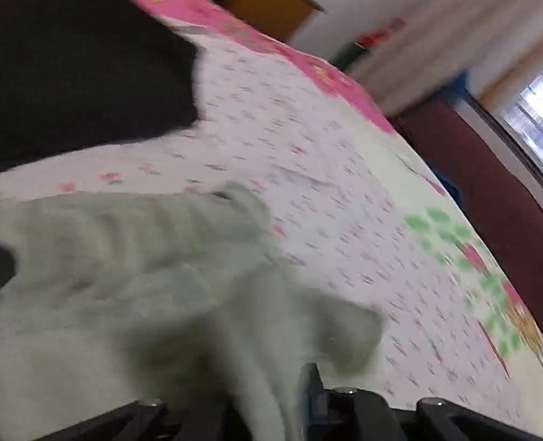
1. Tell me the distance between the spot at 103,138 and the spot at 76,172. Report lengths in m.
about 0.037 m
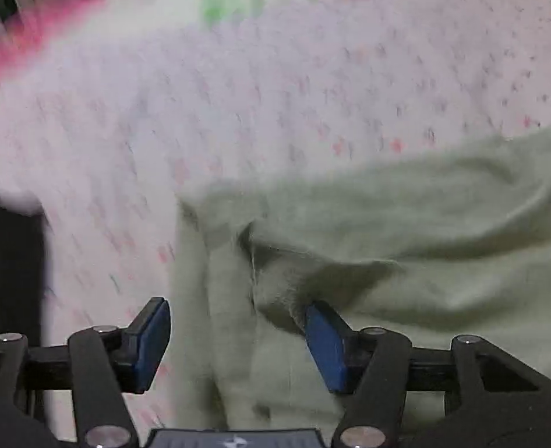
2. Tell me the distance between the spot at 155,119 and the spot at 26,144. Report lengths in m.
about 0.145 m
